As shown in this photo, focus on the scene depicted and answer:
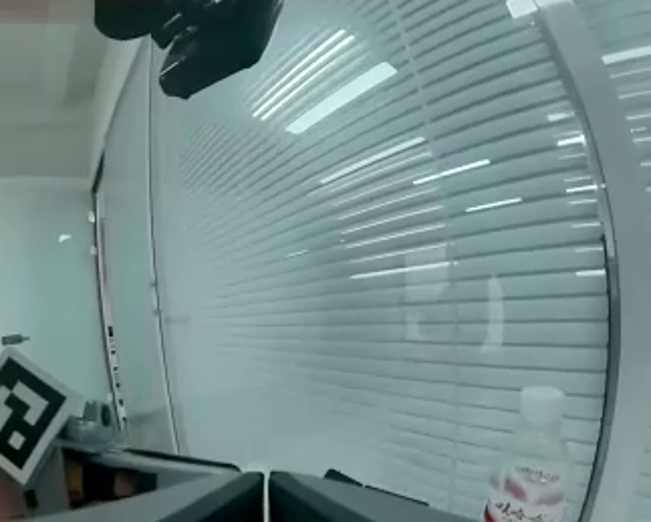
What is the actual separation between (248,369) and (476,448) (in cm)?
45.4

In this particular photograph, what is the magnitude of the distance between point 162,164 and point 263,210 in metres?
0.634

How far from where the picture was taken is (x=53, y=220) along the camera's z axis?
225.8 centimetres

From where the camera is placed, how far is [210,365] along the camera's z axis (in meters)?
0.706

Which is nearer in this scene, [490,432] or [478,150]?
[490,432]

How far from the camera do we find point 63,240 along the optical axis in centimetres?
228.8

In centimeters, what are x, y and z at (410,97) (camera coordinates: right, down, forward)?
(10.8, -20.7, 38.0)

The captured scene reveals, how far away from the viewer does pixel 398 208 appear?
1.269 ft

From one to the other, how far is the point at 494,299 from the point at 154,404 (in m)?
1.289

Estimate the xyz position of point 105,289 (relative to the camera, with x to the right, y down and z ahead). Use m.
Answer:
(-2.032, 0.180, 2.402)

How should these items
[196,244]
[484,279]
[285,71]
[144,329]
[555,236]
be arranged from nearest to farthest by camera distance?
[555,236]
[484,279]
[285,71]
[196,244]
[144,329]

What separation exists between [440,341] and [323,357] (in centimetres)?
19.0

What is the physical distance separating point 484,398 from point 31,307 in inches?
126.37

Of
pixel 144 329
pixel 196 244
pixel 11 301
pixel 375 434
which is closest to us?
pixel 375 434

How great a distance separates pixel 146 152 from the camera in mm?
1081

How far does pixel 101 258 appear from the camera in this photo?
8.030ft

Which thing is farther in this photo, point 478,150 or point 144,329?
point 144,329

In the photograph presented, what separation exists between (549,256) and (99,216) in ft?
10.823

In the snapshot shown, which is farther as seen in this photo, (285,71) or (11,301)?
(11,301)

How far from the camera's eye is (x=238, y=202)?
0.633m

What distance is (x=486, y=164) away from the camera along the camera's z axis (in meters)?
0.315

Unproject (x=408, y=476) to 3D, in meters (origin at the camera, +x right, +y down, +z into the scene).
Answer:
(0.120, 0.276, 0.336)

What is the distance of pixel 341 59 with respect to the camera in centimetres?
45.7
